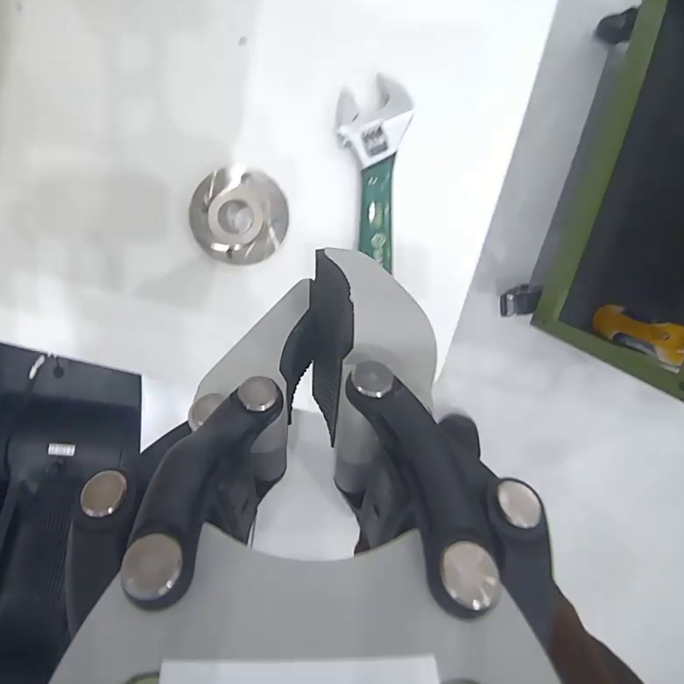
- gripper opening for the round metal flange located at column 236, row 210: 57 mm
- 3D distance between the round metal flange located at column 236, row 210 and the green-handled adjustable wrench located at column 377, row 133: 90 mm
